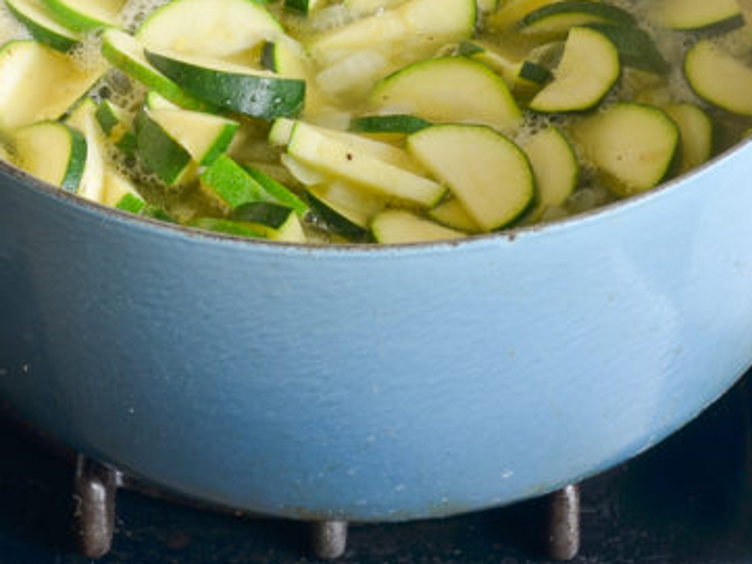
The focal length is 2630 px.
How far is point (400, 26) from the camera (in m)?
0.824
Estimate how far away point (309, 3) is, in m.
0.841
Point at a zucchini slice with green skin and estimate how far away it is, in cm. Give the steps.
Location: (357, 163)
Opposite edges: (276, 127), (442, 196)
Apparent size = √((442 − 276)² + (196 − 127)²) = 180 px
Actual size ≈ 5.2 cm
Distance = focal length × actual size / apparent size = 2630 × 5.2 / 180 = 76.0 cm
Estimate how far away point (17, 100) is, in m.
0.806
